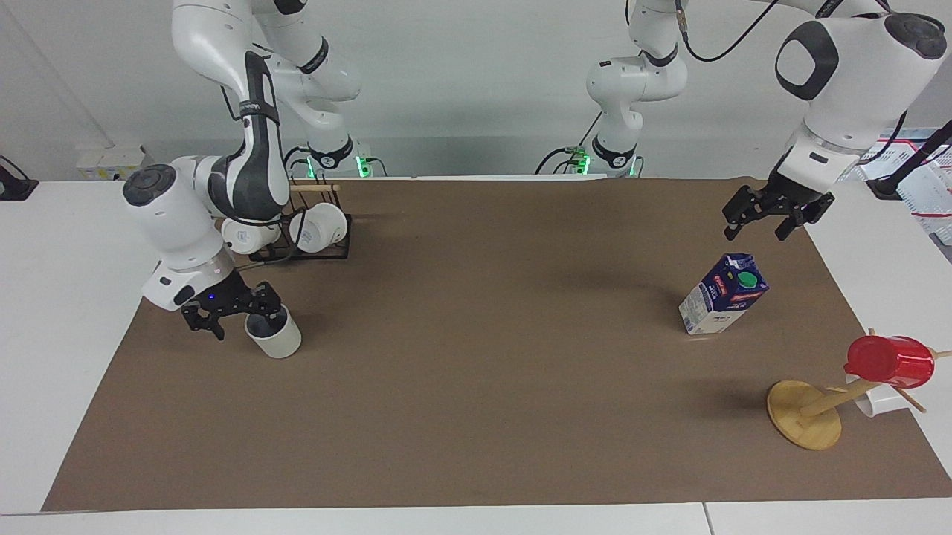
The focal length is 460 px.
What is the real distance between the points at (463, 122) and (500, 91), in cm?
19.7
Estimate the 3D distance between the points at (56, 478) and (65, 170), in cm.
168.0
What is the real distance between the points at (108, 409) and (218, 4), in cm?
75.0
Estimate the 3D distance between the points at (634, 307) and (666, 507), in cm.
40.1
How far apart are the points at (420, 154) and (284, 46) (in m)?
0.991
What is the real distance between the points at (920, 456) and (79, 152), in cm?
274.4
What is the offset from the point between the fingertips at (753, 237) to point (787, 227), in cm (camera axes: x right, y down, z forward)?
4.5, -1.5, -1.9
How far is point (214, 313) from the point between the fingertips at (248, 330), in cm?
9.1
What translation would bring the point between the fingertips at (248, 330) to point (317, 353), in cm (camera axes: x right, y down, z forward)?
10.1, 5.9, 8.6
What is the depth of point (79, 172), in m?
1.870
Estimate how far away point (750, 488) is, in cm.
80.5
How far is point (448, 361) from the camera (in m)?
0.934
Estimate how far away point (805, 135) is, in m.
0.603
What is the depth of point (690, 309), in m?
0.968
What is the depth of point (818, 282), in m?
1.070
